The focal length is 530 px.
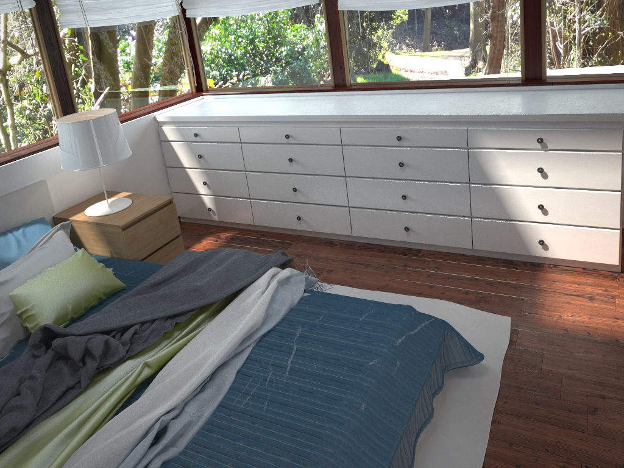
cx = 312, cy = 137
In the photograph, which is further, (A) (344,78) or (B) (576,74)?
(A) (344,78)

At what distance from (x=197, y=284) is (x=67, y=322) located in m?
0.64

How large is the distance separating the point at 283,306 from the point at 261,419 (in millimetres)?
582

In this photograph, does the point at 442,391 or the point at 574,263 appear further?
the point at 574,263

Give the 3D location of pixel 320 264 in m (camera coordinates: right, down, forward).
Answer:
(0.05, 0.79, 3.32)

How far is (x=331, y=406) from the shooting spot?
1.76 m

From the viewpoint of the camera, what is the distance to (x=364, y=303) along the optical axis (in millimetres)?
2324

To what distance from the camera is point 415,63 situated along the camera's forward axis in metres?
3.72

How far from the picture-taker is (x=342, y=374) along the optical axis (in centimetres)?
190

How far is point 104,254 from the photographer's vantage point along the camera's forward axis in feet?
10.2

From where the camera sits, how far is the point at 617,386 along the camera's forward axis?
6.83ft

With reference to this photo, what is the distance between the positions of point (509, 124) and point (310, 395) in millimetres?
1767

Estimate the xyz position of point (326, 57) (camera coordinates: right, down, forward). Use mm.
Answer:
(113, -604, 4019)

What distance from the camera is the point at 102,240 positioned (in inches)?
121

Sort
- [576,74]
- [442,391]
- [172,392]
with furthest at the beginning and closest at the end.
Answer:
1. [576,74]
2. [442,391]
3. [172,392]

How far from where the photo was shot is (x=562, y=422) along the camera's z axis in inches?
76.8

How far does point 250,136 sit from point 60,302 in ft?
5.35

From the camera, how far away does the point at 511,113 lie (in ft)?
9.31

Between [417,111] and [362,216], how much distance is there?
78 centimetres

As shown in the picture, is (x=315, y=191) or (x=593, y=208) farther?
(x=315, y=191)

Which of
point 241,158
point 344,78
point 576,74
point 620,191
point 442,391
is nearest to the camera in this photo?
point 442,391

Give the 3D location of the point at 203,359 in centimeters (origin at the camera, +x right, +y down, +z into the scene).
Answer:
(-41, 84, 201)

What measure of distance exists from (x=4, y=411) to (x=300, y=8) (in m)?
3.07
